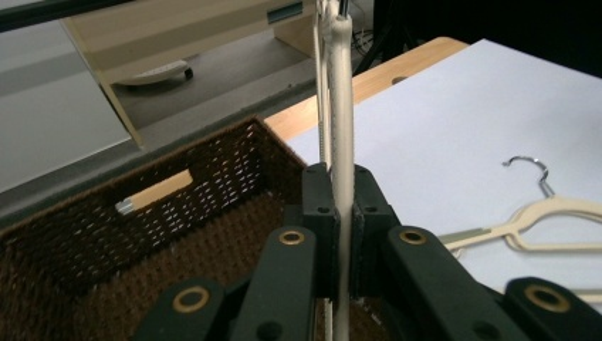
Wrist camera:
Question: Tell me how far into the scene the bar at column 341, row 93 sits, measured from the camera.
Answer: The distance between the lens and the bar at column 341, row 93 is 0.3 feet.

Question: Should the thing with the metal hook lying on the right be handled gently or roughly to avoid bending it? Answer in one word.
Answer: Gently

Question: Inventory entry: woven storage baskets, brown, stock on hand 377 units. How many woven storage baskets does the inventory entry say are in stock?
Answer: 377 units

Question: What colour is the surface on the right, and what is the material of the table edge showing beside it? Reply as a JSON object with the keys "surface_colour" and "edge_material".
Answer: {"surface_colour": "white", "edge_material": "wood"}

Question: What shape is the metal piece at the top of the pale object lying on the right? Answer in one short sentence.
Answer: It is curved like a hook.

